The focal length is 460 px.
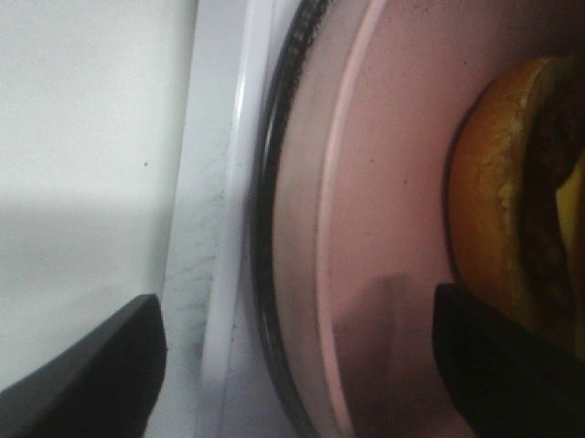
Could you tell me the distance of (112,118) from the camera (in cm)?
13.7

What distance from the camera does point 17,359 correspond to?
0.131m

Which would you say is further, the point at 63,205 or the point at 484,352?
the point at 63,205

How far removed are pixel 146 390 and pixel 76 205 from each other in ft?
0.195

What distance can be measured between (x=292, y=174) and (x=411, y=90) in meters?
0.067

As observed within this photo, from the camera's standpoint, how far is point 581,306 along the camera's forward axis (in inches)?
5.46

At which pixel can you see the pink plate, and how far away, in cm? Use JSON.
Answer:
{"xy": [384, 183], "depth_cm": 14.1}

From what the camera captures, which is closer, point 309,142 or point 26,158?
point 309,142

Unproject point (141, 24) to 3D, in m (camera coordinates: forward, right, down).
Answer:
(0.139, -0.046, -0.054)

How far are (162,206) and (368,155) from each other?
0.069 metres

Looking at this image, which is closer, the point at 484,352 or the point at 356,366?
the point at 484,352

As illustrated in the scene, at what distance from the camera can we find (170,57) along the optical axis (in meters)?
0.146

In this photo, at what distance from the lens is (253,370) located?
12.7 cm

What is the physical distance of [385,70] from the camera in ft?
0.437

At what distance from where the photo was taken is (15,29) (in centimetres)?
11.9

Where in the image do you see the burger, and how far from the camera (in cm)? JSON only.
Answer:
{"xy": [499, 227], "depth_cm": 14.5}

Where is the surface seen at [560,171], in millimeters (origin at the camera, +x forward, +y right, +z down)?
(133, 77, -9)

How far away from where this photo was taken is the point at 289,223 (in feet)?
0.312

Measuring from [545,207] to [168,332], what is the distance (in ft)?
0.380
